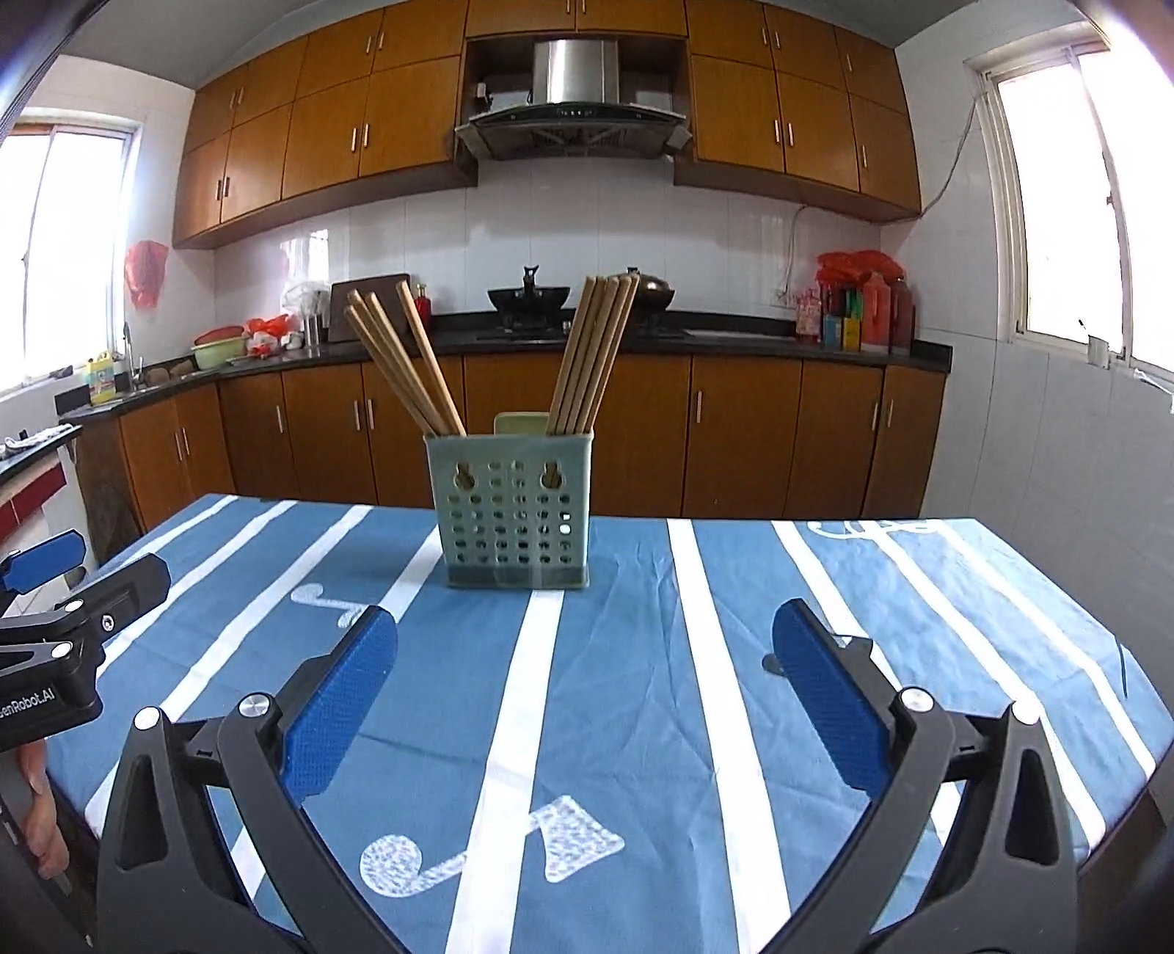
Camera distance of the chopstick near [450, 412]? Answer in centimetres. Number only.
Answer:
32.9
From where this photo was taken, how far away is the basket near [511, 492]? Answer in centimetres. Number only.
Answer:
35.9
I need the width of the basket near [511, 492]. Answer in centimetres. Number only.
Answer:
12.8
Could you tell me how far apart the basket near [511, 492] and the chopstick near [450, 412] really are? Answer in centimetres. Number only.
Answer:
8.0
